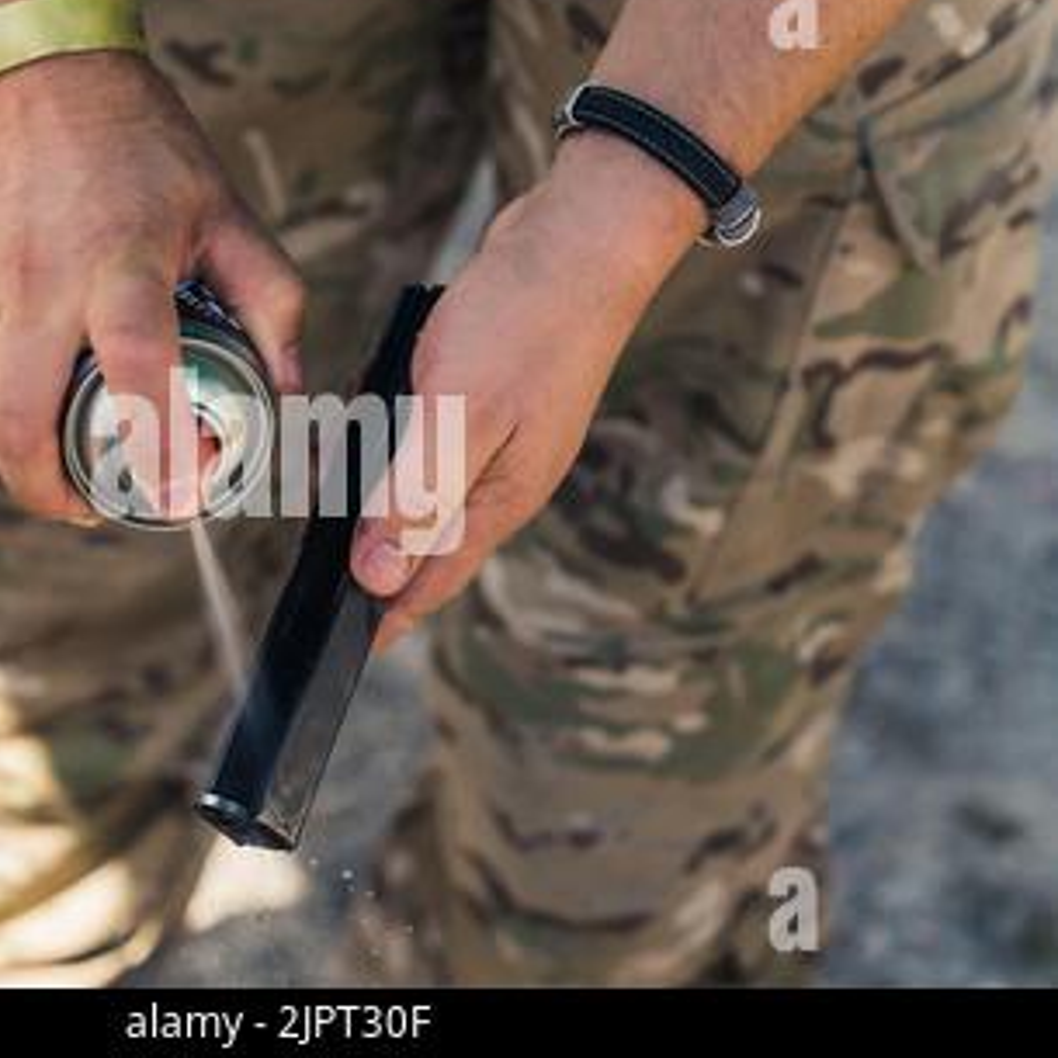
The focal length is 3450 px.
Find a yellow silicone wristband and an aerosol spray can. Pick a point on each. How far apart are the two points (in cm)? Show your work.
Yellow silicone wristband: pixel (26, 36), depth ≈ 101.9 cm
Aerosol spray can: pixel (213, 407), depth ≈ 95.5 cm
Difference in the image plane ≈ 12.5 cm
Depth difference = 101.9 − 95.5 = 6.4 cm
Total distance = √(difference in the image plane² + depth difference²) = √(12.5² + 6.4²) = 14.0 cm
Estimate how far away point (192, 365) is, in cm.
95.7
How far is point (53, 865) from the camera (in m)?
1.350
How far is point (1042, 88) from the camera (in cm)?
117.9
